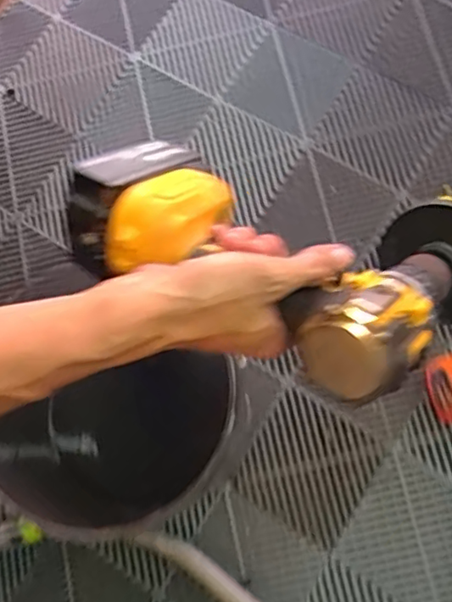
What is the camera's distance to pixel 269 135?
1128mm

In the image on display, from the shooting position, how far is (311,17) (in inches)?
48.74

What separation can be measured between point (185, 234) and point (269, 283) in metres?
0.078

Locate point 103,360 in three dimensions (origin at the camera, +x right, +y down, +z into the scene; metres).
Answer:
(-0.065, 0.032, 0.318)

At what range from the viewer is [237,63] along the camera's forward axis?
3.907 ft

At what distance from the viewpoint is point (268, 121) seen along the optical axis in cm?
112.9

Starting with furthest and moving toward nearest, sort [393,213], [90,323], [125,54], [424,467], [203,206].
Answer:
[125,54]
[393,213]
[424,467]
[203,206]
[90,323]

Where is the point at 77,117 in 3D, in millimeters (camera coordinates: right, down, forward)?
(-291, -360, 1195)

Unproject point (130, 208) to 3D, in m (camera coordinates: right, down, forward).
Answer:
(-0.060, -0.058, 0.380)

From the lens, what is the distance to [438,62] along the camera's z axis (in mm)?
1134

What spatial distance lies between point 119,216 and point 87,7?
1078 mm

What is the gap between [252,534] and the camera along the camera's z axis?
0.944 meters

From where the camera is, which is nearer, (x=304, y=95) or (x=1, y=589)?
(x=1, y=589)

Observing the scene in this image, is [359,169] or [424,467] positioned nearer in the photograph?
[424,467]

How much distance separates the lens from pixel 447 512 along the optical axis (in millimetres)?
917

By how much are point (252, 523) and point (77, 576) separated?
0.965 feet

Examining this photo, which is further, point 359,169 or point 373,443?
point 359,169

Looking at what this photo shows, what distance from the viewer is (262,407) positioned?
3.277 feet

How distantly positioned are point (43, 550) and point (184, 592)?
0.790 ft

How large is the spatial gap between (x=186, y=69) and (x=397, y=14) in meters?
0.429

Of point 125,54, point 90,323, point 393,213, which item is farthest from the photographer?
point 125,54

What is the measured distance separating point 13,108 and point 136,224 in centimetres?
97.7

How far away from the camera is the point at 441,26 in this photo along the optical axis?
1.149 metres
